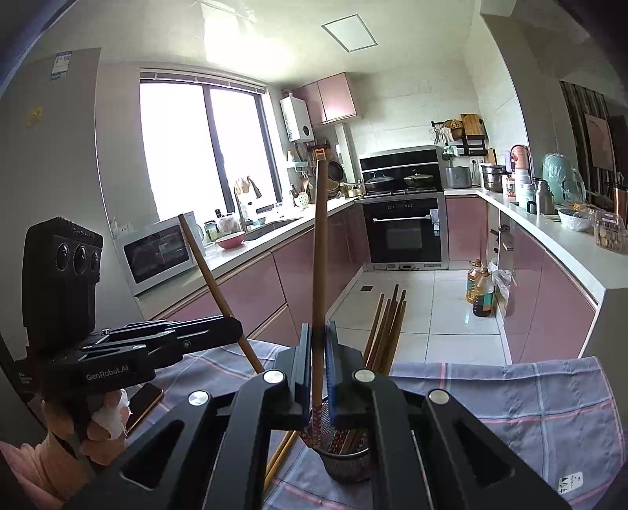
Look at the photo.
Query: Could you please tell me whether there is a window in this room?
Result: Yes, there is a bright window on the left side of the room.
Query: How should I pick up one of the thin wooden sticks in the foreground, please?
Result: Grip its shaft gently and lift straight up.
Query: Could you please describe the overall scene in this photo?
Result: This is a kitchen with pinkish-purple cabinets, pale countertops and a glossy tiled floor, with a stove at the far end. In the foreground, a black gripper reaches over a table covered with a plaid cloth, where wooden sticks stand in a dark mesh container. A hand and another black device are visible on the left.
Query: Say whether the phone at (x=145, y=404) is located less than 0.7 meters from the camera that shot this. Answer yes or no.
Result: Yes.
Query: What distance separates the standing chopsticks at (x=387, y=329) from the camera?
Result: Roughly 0.23 meters.
